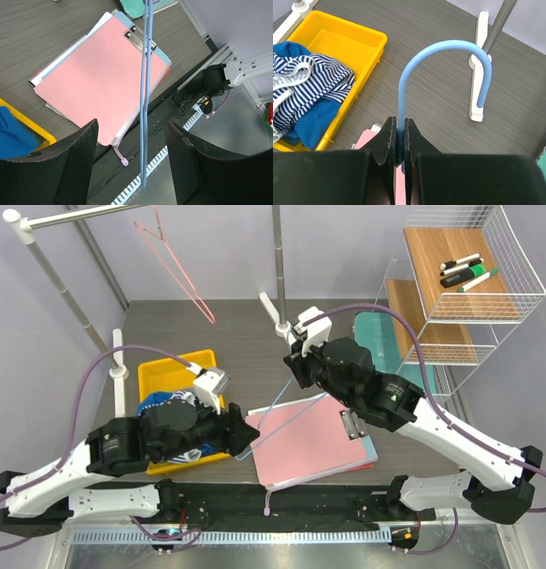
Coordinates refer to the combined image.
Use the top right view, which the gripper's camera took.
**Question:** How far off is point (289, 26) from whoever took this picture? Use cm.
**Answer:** 60cm

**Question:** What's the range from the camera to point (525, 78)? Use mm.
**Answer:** 576mm

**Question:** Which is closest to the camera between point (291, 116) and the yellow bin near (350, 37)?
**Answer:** point (291, 116)

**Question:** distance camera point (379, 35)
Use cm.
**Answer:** 54cm

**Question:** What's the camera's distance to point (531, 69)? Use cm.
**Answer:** 59cm

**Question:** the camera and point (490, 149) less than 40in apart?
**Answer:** yes

